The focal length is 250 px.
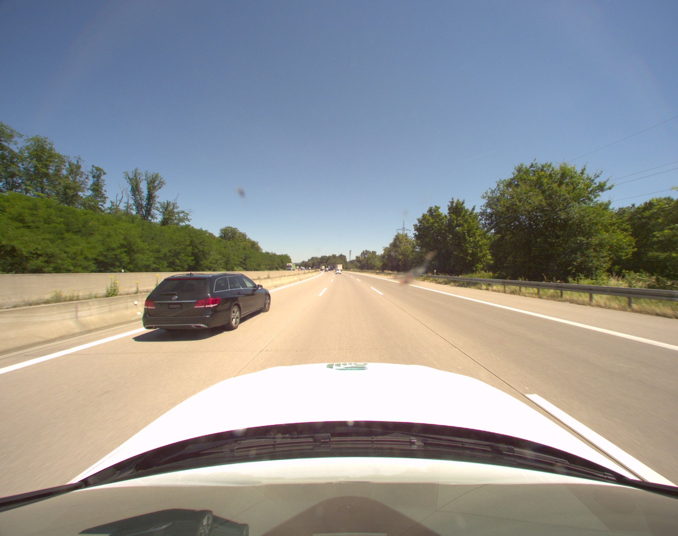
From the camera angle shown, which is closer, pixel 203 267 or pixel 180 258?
pixel 180 258

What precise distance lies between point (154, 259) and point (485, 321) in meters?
46.8

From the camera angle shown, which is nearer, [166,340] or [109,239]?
[166,340]

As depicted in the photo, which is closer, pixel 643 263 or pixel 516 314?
pixel 516 314

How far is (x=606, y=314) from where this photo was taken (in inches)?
301

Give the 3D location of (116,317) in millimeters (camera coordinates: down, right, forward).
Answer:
(731, -3314, 3706)

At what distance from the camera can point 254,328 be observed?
6790 mm

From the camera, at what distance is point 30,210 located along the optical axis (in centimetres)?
2816

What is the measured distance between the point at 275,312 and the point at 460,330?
627 cm

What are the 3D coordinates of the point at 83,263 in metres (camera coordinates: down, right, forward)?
(-0.30, -29.37, 28.59)

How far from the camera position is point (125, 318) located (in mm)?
3754

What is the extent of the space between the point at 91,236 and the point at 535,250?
5129cm

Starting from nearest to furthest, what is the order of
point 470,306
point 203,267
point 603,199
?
point 470,306
point 603,199
point 203,267

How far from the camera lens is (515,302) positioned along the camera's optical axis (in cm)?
1074

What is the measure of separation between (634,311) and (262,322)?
38.4ft

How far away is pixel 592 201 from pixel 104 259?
50.7 m

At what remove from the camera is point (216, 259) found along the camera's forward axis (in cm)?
6266

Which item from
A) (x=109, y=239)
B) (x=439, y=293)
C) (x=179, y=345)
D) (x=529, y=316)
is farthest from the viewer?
(x=109, y=239)

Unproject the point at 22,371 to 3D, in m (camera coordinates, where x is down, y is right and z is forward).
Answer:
(1.66, -5.17, 4.08)

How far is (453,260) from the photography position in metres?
33.2

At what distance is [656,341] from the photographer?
4.93 meters

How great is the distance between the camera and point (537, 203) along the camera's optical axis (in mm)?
17550

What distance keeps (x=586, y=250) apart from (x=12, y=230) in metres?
47.7
